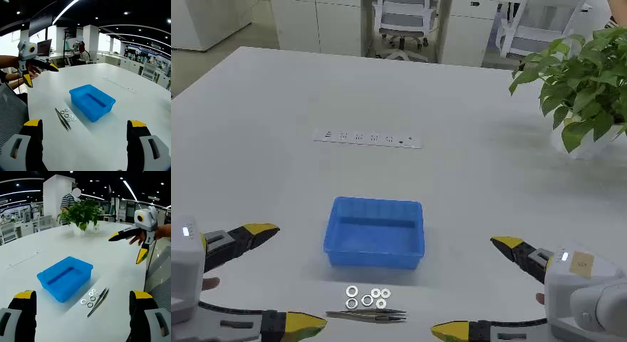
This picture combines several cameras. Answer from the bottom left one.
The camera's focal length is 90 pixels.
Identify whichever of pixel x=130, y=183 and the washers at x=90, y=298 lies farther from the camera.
Pixel x=130, y=183.
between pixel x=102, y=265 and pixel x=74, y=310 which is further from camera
Pixel x=102, y=265.
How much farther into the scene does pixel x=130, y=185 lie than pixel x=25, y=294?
283.8 centimetres.
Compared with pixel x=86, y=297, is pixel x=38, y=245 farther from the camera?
Yes.
